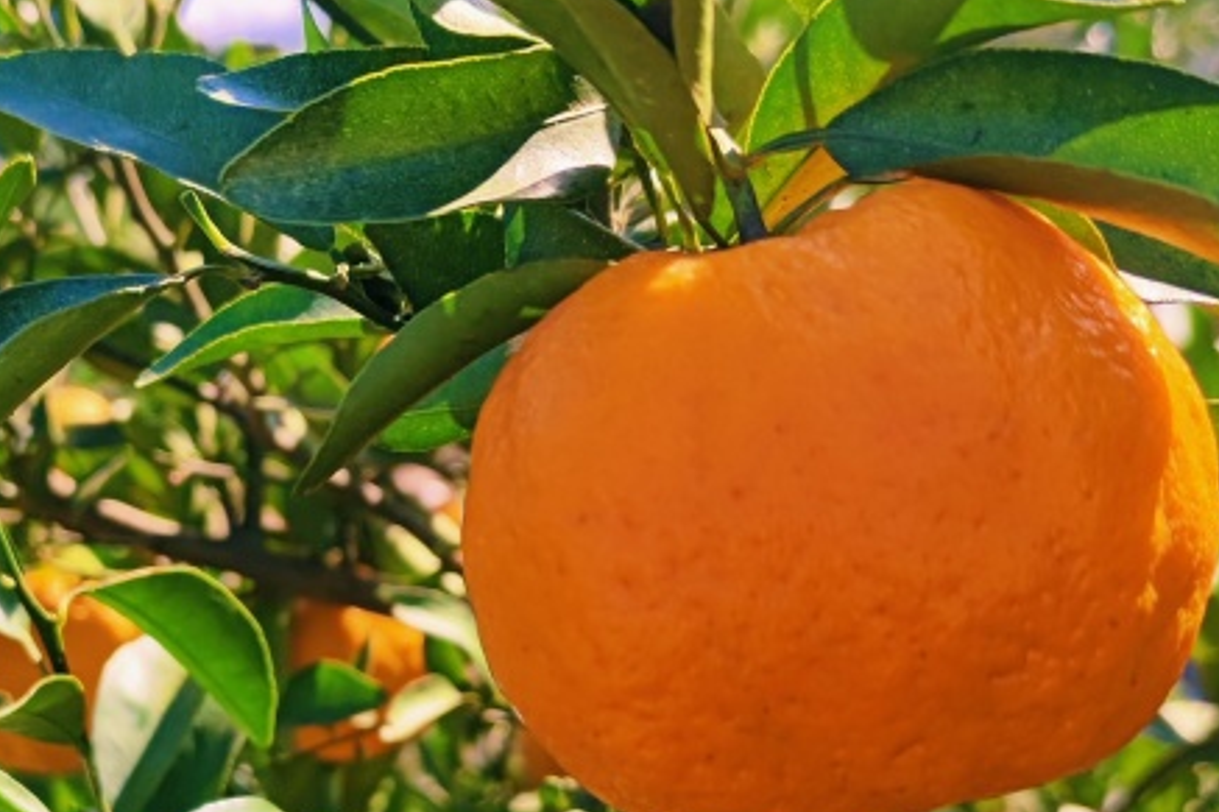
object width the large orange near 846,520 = 69 mm.
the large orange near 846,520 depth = 299 mm.
